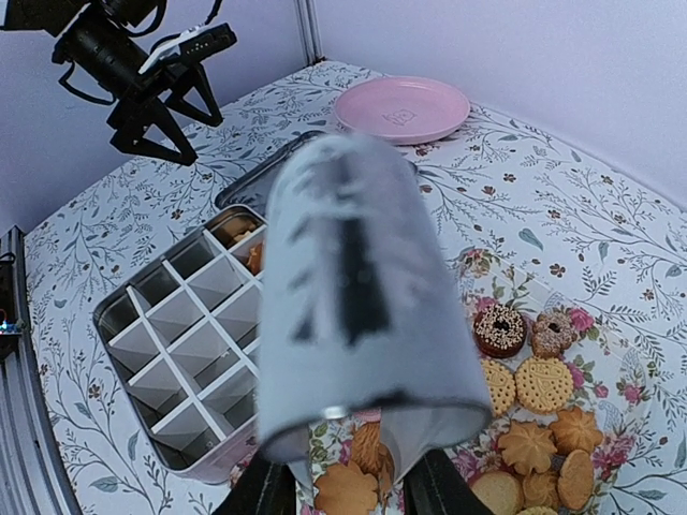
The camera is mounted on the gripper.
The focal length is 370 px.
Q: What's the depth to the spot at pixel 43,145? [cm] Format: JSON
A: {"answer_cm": 47.0}
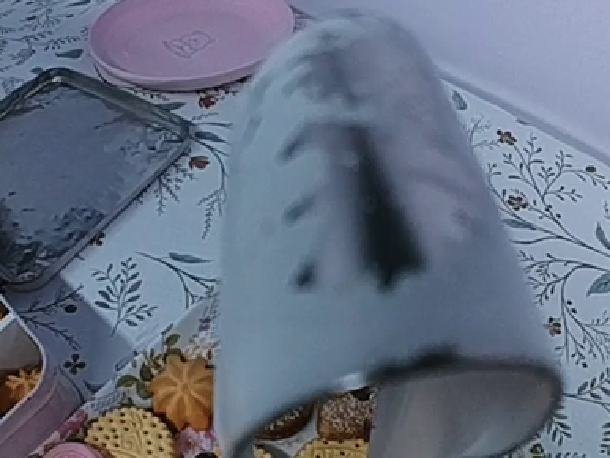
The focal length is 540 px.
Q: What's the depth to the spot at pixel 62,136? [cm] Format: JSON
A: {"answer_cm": 40.3}
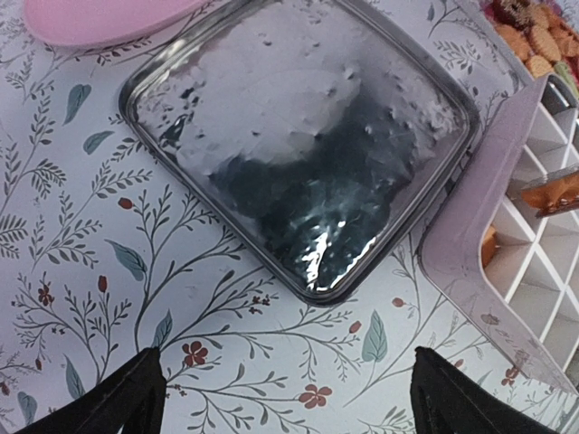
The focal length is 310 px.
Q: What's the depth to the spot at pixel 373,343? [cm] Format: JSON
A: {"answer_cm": 17.1}
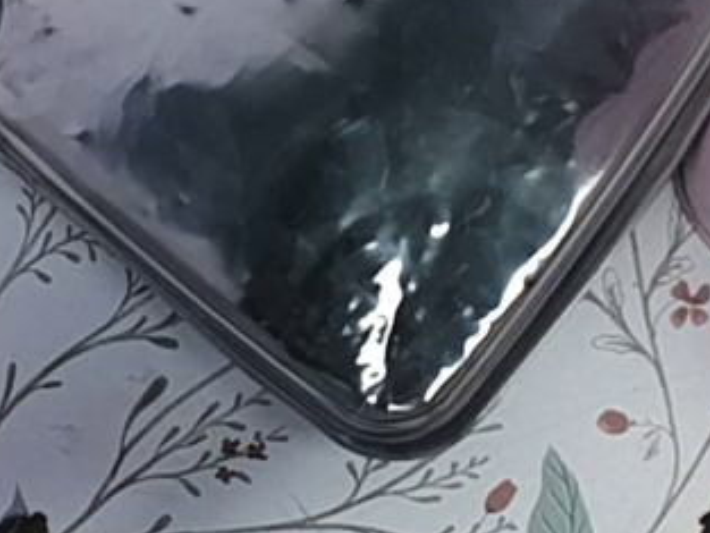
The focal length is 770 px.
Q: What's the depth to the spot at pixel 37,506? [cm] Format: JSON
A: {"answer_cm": 16.0}
